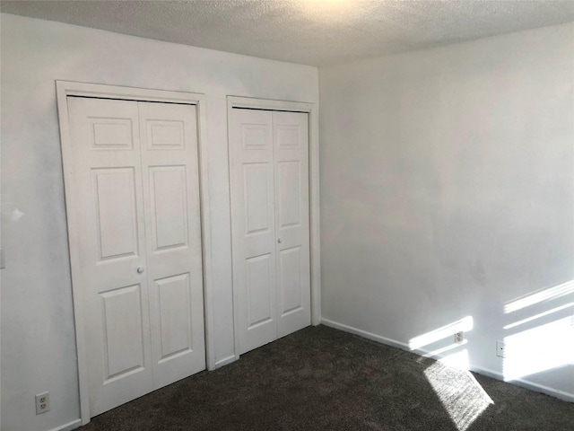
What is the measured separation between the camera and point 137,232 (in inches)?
121

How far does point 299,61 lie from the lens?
150 inches

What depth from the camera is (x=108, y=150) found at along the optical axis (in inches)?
114

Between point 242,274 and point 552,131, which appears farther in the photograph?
point 242,274

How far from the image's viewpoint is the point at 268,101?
3.75 m

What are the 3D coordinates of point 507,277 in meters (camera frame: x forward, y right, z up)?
(3.20, 1.46, -0.41)

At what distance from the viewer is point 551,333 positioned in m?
3.05

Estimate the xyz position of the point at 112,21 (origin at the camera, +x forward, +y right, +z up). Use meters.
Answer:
(2.62, -0.95, 1.06)

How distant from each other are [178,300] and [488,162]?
2296 mm

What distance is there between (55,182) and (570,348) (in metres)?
3.21

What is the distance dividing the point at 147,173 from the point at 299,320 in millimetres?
1936

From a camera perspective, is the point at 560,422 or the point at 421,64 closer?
the point at 560,422

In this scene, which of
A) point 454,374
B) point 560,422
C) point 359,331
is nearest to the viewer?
point 560,422

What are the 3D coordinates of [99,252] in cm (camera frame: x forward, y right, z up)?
(291, -114, -22)

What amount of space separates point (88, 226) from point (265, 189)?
1.43m

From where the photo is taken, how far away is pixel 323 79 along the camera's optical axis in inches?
161

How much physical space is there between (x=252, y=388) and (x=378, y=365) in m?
0.97

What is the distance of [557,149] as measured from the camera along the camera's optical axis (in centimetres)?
291

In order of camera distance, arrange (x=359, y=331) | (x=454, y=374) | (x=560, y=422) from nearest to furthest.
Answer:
1. (x=560, y=422)
2. (x=454, y=374)
3. (x=359, y=331)

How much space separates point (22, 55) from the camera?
251 centimetres

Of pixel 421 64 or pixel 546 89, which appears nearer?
pixel 546 89

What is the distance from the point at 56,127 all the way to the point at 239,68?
139 cm

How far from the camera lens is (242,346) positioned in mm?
3762
